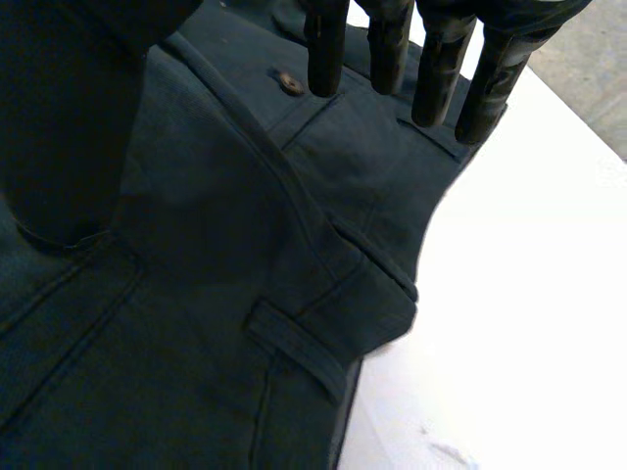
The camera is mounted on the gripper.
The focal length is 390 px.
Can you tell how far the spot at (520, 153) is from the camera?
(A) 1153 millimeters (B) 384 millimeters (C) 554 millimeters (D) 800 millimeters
B

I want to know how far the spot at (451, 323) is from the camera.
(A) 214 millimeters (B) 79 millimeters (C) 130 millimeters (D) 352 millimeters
A

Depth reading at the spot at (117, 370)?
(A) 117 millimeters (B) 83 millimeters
A

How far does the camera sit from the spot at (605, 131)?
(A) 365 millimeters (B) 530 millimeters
B

